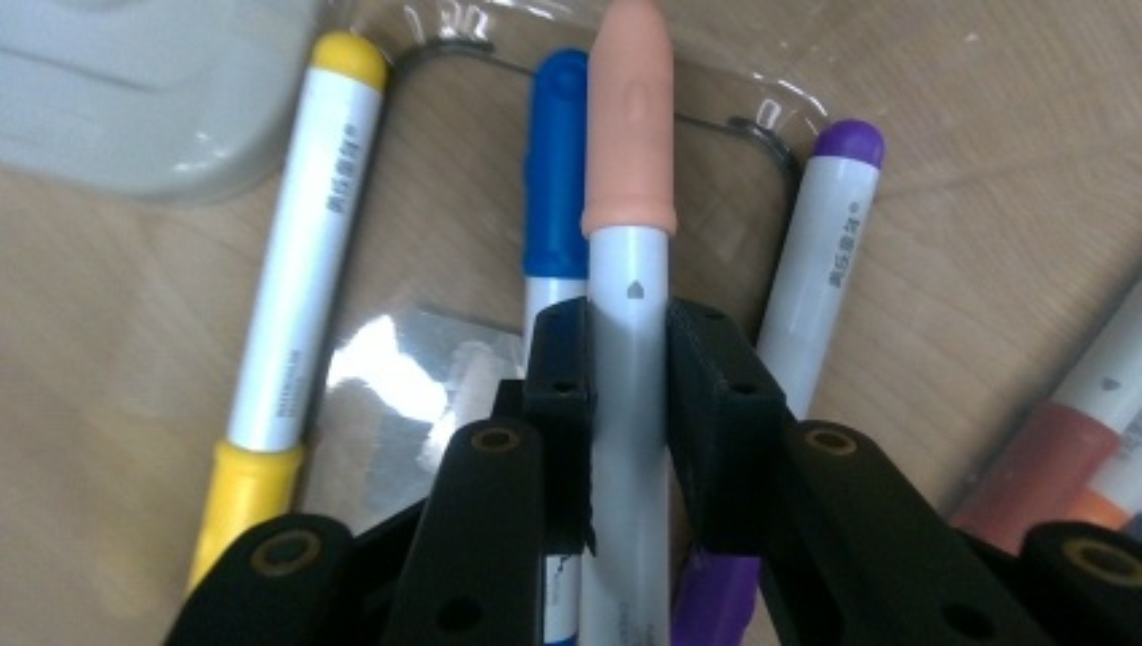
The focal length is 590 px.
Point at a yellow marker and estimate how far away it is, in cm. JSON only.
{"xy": [289, 254], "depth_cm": 12.5}
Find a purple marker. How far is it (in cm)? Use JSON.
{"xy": [820, 254], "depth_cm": 12.6}
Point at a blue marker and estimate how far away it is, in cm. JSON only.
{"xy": [556, 173], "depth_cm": 11.8}
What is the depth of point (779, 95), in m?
0.139
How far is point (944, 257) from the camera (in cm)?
14.4
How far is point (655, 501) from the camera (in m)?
0.092
